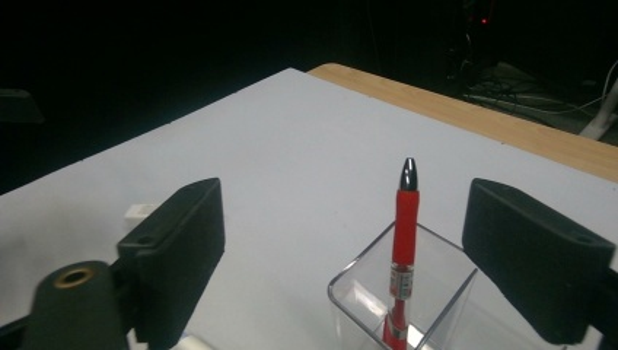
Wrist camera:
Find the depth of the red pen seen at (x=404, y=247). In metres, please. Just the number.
0.160
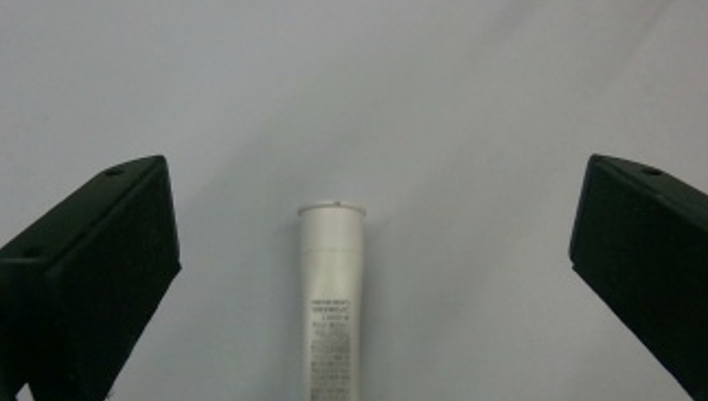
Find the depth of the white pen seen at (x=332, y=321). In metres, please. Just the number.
0.167
